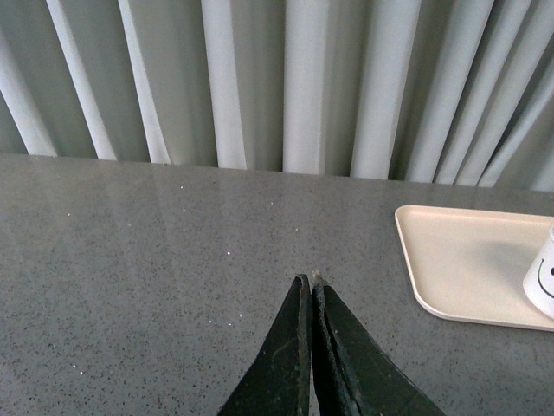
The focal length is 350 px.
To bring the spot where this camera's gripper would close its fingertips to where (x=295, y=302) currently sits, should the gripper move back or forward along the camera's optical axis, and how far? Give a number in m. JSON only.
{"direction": "back", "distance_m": 0.017}

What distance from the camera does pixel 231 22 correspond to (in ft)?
1.684

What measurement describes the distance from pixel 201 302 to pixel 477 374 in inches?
11.48

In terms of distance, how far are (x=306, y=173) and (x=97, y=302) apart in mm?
429

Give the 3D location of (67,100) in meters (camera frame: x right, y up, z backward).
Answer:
(-0.413, 0.223, -0.678)

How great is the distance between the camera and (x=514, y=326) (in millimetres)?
367

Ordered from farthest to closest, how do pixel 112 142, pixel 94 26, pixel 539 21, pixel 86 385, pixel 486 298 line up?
pixel 112 142 > pixel 94 26 > pixel 539 21 > pixel 486 298 > pixel 86 385

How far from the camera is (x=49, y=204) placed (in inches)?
22.69

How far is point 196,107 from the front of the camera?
2.165 feet

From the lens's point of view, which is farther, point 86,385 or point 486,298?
point 486,298

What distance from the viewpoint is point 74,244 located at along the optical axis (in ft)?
1.590

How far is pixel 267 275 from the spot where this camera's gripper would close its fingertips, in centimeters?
34.0

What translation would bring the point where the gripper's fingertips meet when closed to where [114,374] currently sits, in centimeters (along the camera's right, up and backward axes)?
(-16.0, -13.0, -21.9)

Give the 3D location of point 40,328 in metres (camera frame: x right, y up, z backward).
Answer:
(-0.251, -0.123, -0.363)

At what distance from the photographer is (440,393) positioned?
311 mm

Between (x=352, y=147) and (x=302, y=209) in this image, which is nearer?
(x=302, y=209)

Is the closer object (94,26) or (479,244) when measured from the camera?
(479,244)

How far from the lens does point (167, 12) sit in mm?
542

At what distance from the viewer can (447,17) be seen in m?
0.506

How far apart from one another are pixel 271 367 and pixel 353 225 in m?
0.480

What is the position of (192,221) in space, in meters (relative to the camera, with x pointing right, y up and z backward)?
(-0.130, -0.012, -0.535)

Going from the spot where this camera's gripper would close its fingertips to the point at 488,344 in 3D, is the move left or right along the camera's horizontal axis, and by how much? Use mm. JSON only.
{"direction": "right", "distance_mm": 212}

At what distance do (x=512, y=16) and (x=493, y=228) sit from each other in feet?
0.972

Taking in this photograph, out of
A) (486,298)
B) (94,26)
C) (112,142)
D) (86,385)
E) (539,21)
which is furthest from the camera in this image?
(112,142)

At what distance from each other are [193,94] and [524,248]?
0.595 meters

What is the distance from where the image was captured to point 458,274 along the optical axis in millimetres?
441

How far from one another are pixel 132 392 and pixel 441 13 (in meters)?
0.627
